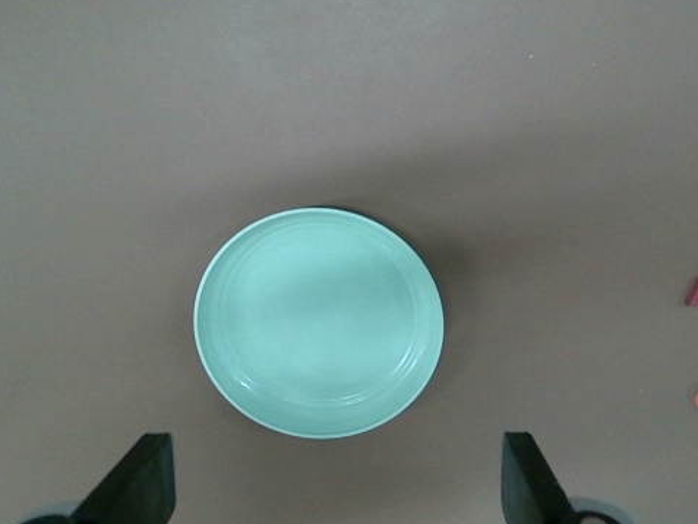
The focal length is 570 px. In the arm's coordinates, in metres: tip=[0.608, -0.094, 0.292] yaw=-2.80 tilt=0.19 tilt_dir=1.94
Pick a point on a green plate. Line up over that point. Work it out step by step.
Green plate: pixel (319, 322)
Where the gripper would land: (358, 216)
Offset right in the image ≈ -0.036 m
Offset up in the image ≈ -0.094 m
Image right, in the arm's axes = (cos(yaw), sin(yaw)) = (cos(-2.80), sin(-2.80)) = (-0.942, -0.335)
Image up, in the arm's axes = (-sin(yaw), cos(yaw)) = (0.335, -0.942)
Move = offset right × image right + offset up × image up = -0.036 × (-0.942, -0.335) + (-0.094) × (0.335, -0.942) = (0.002, 0.101) m
Target = tip + move = (0.608, -0.094) + (0.002, 0.101) = (0.610, 0.007) m
Length of the move = √(0.002² + 0.101²) = 0.101 m
Already lined up (within 0.02 m)? 0.101 ≥ 0.02, so no
